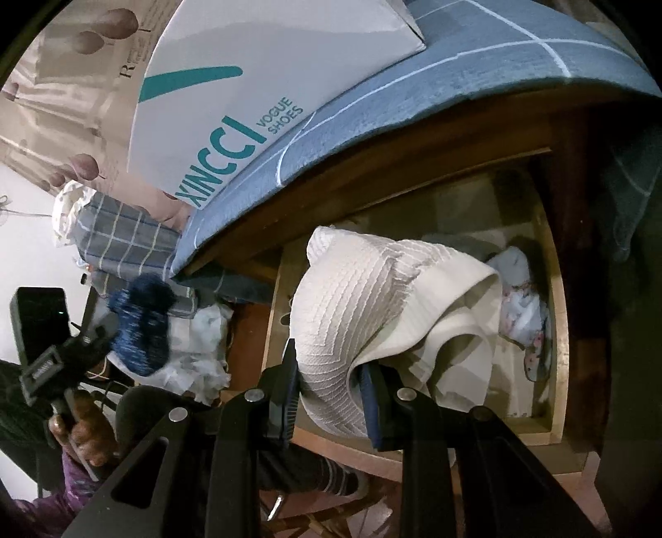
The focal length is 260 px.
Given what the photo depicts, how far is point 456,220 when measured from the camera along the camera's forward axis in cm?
28.1

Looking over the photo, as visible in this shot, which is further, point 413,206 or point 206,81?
point 413,206

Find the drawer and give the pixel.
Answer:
(557, 331)

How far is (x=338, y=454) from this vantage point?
0.504 feet

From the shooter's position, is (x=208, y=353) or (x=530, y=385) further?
(x=208, y=353)

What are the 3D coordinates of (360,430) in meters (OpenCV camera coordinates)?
(0.015, 0.072, 0.108)

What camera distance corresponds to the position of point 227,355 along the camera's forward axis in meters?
1.145

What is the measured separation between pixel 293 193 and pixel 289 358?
0.083 metres

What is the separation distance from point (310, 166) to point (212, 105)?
0.102 metres

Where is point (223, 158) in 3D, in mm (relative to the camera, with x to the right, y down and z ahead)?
(-90, -103, 183)

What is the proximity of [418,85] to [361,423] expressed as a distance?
141mm

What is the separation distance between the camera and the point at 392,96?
0.072 metres

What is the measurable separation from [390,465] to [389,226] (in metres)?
0.306

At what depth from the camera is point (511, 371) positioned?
7.37 inches

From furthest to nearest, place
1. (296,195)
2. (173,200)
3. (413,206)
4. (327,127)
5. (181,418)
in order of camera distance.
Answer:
(173,200), (413,206), (296,195), (327,127), (181,418)

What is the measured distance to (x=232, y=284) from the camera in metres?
0.399

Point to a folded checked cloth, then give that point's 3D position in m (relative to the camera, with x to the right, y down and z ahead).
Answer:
(124, 244), at (-0.868, -0.153, 0.812)

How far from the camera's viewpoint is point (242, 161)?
0.186m

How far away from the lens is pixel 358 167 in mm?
105
